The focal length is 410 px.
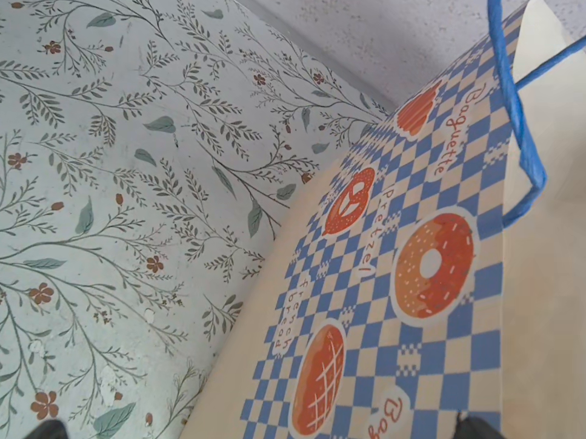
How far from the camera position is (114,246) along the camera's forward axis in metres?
0.342

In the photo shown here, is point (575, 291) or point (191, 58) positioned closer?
point (575, 291)

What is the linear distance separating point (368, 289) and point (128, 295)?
0.719ft

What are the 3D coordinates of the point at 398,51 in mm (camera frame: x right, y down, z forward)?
(143, -218, 569)

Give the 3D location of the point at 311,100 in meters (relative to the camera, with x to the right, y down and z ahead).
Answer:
(0.020, -0.142, 0.519)

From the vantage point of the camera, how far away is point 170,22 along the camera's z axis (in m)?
0.444

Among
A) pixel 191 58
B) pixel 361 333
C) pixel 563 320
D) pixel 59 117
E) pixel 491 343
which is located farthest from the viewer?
pixel 191 58

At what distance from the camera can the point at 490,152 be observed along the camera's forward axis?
18.5 centimetres

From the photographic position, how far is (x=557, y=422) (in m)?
0.262

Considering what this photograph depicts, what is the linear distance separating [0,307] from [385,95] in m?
0.530

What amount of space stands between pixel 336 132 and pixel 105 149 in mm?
282

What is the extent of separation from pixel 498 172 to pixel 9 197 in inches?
13.42

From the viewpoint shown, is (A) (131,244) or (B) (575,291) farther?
(A) (131,244)

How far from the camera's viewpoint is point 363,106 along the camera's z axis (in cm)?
56.6

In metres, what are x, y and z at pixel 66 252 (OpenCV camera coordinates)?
(-0.185, 0.025, 0.322)

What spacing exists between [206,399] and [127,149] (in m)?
0.220

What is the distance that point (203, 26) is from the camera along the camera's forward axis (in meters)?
0.465

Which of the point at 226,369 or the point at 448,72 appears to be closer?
the point at 448,72

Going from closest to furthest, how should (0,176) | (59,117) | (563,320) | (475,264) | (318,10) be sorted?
(475,264) → (563,320) → (0,176) → (59,117) → (318,10)

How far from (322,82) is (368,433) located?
455 mm

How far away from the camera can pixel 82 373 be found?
304 millimetres

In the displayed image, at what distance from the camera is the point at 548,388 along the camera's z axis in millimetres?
276

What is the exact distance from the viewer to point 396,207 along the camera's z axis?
228mm
